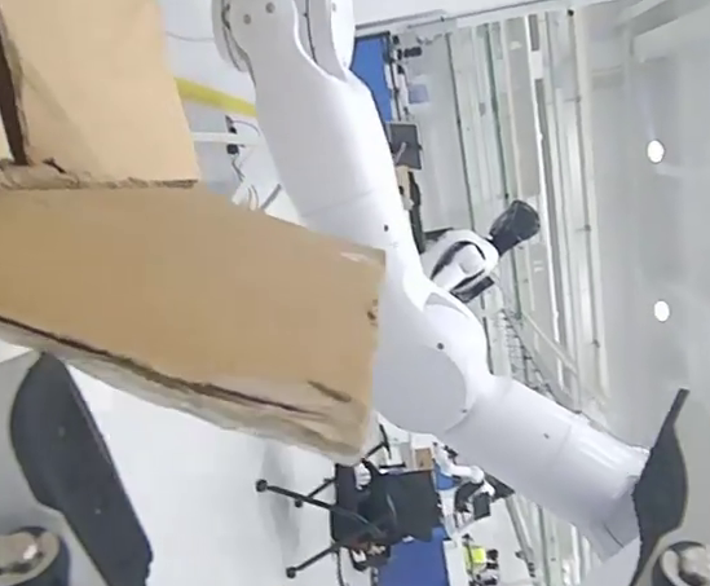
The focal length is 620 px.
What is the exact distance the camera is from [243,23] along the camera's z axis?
46.2cm

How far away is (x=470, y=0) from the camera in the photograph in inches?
251.99

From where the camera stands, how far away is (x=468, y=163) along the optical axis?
314.93 inches

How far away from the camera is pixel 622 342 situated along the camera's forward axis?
24.233ft

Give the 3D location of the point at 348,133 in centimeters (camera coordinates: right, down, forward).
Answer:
(-0.4, -12.3, 50.0)

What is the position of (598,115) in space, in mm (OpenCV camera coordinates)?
(2810, -2040, 7316)

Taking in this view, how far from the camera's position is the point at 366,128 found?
51.3 centimetres

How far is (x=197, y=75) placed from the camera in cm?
338.5

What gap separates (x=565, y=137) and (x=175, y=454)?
22.070 ft

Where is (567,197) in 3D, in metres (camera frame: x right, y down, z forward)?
(2.579, -1.155, 7.618)

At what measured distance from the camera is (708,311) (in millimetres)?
6772

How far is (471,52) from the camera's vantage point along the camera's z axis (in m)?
8.029

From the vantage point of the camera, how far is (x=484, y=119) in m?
7.991
